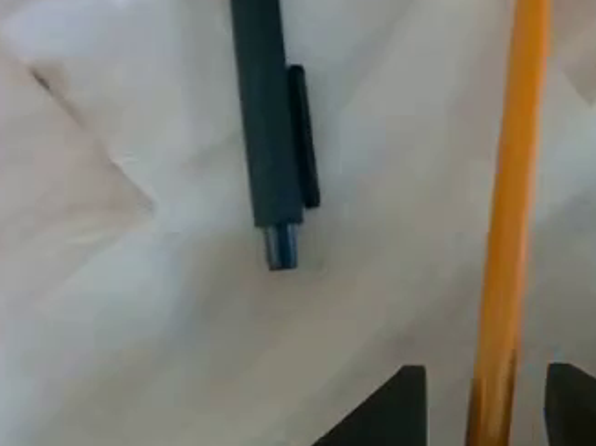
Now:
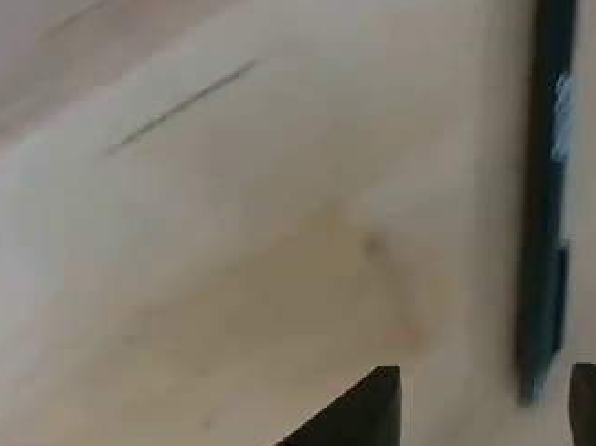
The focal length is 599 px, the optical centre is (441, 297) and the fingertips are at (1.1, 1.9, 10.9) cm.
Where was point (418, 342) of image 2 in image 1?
[125, 203]
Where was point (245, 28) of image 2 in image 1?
out of view
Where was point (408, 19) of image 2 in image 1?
out of view
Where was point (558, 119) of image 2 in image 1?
out of view
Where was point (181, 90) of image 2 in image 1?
out of view
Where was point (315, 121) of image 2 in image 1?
out of view
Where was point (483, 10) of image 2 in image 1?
out of view
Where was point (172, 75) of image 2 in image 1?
out of view
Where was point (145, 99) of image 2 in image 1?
out of view
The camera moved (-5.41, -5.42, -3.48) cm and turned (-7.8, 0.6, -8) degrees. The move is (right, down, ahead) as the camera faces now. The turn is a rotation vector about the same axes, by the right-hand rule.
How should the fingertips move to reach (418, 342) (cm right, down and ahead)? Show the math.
Match in image 1: (125, 203)
Lens distortion: small
Without the rotation = (125, 203) rotated by (7.8, -0.6, 8) degrees = (128, 70)
Parallax in x = 128 - 418 = -290 px
Pixels from centre = 128 - 441 = -313 px
Depth = (focal length * move right - pixels from centre * move ahead) / parallax = (599 * (-5.41) - (-313) * (-3.48)) / (-290) = (-3240.59 - 1089.24) / (-290) = -4329.83 / (-290) = 14.9 cm
Right of the camera = (x - centre x) * depth / focal length = (418 - 441) * 14.9 / 599 = -0.6 cm
Down from the camera = (y - centre y) * depth / focal length = (342 - 297) * 14.9 / 599 = 1.1 cm
From the fingertips = (right, down, depth) - fingertips = (-0.6, 1.1, 14.9) - (1.1, 1.9, 10.9) = (-1.7, -0.8, 4.0) cm
Between the fingers? no
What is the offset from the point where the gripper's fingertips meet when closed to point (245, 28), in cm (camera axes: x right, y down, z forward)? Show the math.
Match in image 1: out of view, so can't triangulate
Depth by eye: about 12.2 cm
Right of the camera = (x - centre x) * depth / focal length = (245 - 441) * 12.2 / 599 = -4.0 cm
Down from the camera = (y - centre y) * depth / focal length = (28 - 297) * 12.2 / 599 = -5.5 cm
From the fingertips = (right, down, depth) - fingertips = (-4.0, -5.5, 12.2) - (1.1, 1.9, 10.9) = (-5.1, -7.4, 1.3) cm
Between the fingers? no
